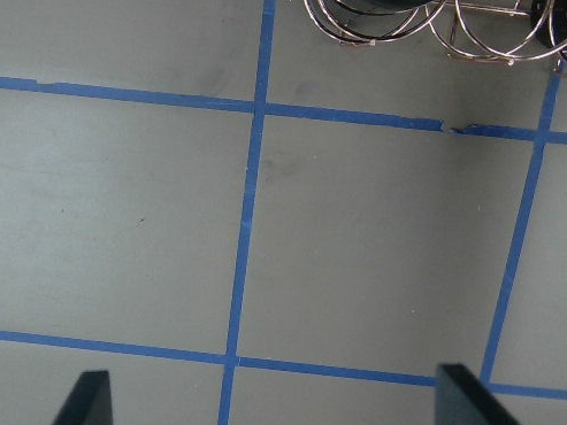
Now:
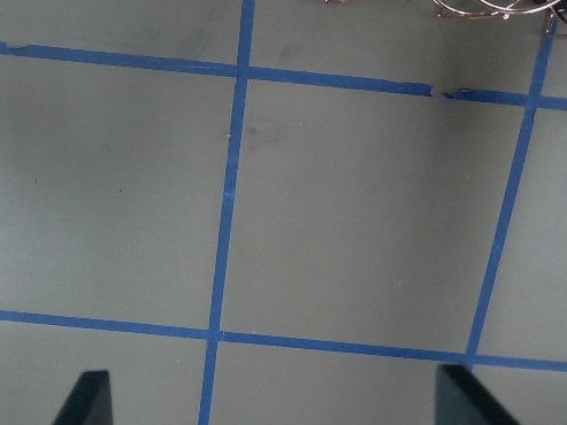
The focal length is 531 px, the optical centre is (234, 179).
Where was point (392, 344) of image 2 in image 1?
[406, 371]
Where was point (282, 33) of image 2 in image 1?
[297, 72]
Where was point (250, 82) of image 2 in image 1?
[267, 117]
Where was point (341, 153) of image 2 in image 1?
[354, 185]
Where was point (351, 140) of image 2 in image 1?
[364, 173]
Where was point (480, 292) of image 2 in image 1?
[492, 321]
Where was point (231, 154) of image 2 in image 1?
[249, 186]
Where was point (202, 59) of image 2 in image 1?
[222, 96]
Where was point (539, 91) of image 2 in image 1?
[548, 126]
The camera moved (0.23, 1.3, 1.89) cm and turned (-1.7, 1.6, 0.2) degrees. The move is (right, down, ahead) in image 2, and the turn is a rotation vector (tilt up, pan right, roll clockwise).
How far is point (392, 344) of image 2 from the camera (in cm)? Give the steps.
In image 1: (406, 371)
Lens distortion: small
Corrected for the turn = (406, 371) rotated by (1.7, -1.6, -0.2) degrees = (389, 351)
Parallax in y = 351 - 344 = 7 px, too small to triangulate
Depth ~ 49.1 cm
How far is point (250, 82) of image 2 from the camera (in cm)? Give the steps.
In image 1: (267, 117)
Lens distortion: small
Corrected for the turn = (267, 117) rotated by (1.7, -1.6, -0.2) degrees = (252, 101)
Parallax in y = 101 - 82 = 19 px
Pixels from centre = 101 - 179 = -78 px
Depth = (focal length * move down - pixels from centre * move ahead) / parallax = (531 * 1.3 - (-78) * 1.89) / 19 = (690.3 - (-147.42)) / 19 = 837.72 / 19 = 44.1 cm
